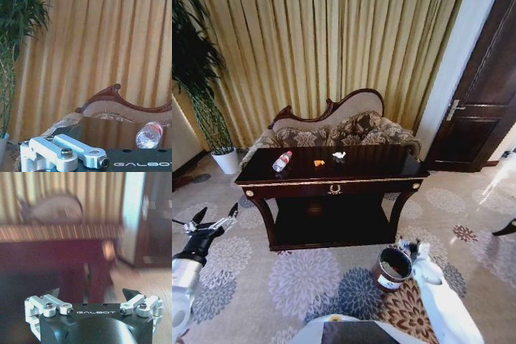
Along the camera's viewing axis, the surface at (x=79, y=99) is 2.81 metres out.
As the crow flies, the surface at (x=69, y=100) to the bottle @ (x=149, y=134) is 2.21 metres.
The Euclidean distance from the surface at (x=11, y=91) to the surface at (x=58, y=14) measures 1.03 metres.
The scene depth at the bottle @ (x=149, y=134) is 0.66 metres.
The depth of the surface at (x=69, y=100) is 2.84 metres.
The distance between the lens and the surface at (x=58, y=14) is 2.77 metres.
From where the picture was taken, the surface at (x=49, y=126) is about 2.72 metres away.
The distance of the surface at (x=79, y=99) from the surface at (x=43, y=110) is about 0.42 metres.
